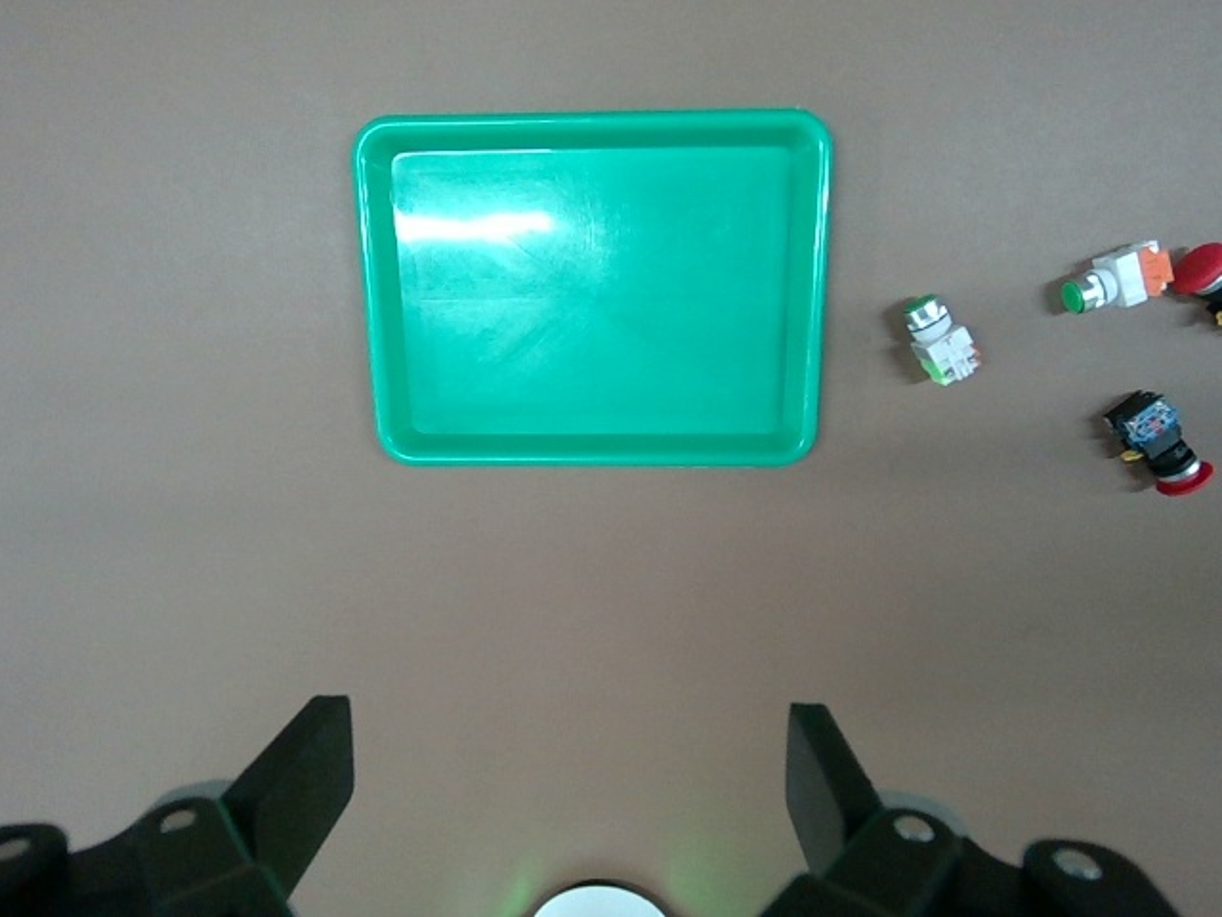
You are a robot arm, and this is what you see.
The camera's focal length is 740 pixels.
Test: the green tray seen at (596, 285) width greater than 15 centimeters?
Yes
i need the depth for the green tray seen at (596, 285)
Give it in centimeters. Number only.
56.0
